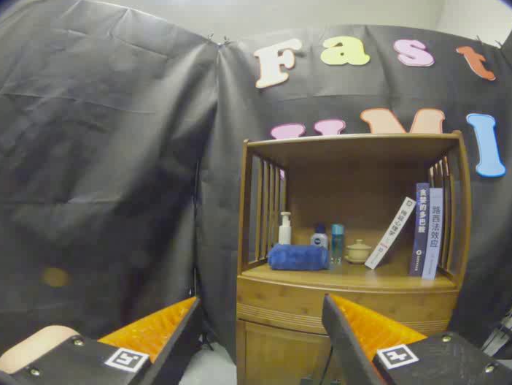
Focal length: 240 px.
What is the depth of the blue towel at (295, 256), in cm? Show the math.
Actual size ≈ 16.6 cm
Opposite edges: (268, 256), (327, 258)
Size in pixels = √((327 − 268)² + (258 − 256)²) = 59 px
Distance from the camera = focal length × actual size ÷ size in pixels = 240 × 16.6 ÷ 59 = 67.5 cm
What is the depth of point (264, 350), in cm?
55.7
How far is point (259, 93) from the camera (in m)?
1.07
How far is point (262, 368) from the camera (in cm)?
55.9
